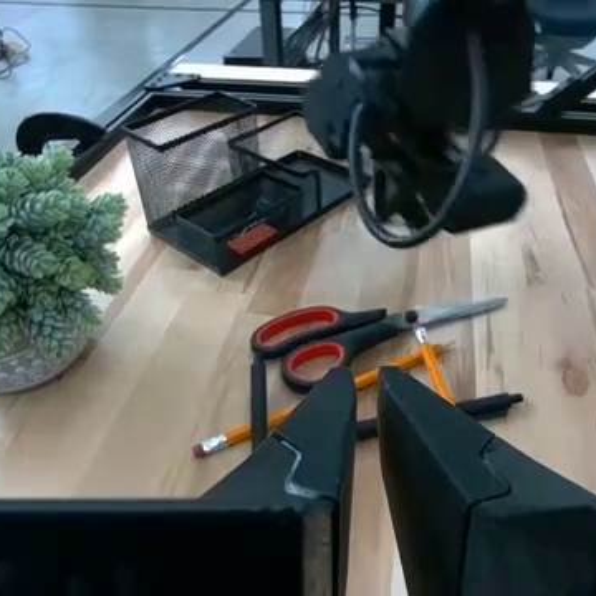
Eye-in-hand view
From where the picture was taken, the scissors is about 0.380 metres away.
The orange pencil at (x=235, y=436) lies roughly 0.225 metres from the fingertips.
The lateral offset of the scissors from the gripper fingertips is 0.018 metres to the left.
